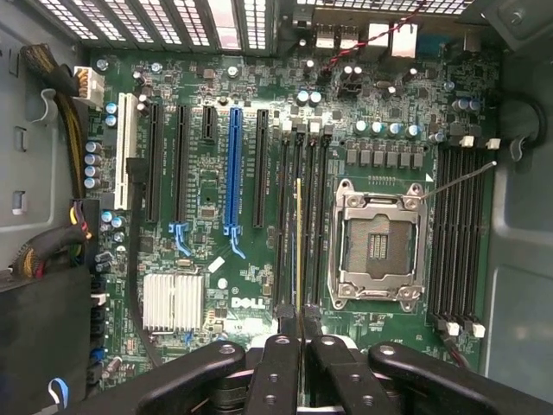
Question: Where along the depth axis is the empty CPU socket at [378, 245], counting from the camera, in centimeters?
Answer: around 26.7 centimeters

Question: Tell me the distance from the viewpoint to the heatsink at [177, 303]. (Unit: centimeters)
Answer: around 26.0 centimeters

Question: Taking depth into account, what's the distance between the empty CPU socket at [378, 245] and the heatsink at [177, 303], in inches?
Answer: around 6.4 inches

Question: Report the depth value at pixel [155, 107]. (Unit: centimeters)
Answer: around 25.6 centimeters

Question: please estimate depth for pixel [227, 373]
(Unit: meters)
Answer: around 0.094 meters

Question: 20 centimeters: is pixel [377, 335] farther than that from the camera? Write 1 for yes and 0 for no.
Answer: 1

